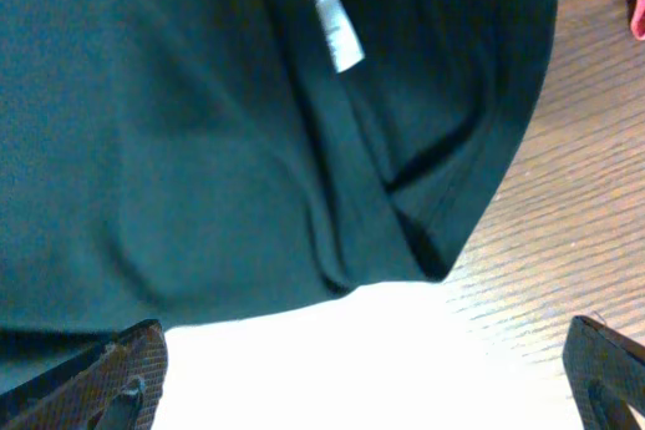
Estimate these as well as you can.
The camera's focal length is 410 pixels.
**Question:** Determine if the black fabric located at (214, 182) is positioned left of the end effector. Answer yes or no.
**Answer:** Yes.

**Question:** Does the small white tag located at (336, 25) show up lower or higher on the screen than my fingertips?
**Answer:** Higher.

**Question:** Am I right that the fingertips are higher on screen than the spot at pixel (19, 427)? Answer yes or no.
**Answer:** Yes.

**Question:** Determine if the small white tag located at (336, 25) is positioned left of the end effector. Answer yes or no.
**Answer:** Yes.

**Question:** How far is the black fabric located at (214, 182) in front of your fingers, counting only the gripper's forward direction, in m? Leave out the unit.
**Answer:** 0.089

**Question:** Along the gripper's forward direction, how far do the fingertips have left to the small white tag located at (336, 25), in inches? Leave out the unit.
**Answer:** 4.0

